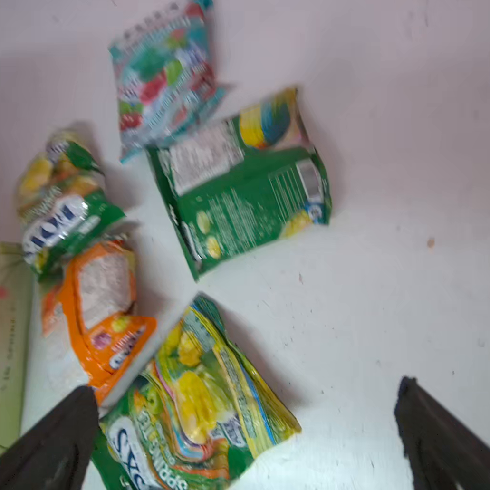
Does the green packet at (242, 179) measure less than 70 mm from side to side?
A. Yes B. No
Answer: B.
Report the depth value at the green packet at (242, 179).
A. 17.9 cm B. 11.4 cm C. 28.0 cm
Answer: C.
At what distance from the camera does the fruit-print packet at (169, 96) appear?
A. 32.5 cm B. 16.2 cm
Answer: A.
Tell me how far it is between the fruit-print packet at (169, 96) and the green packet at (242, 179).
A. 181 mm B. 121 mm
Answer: B.
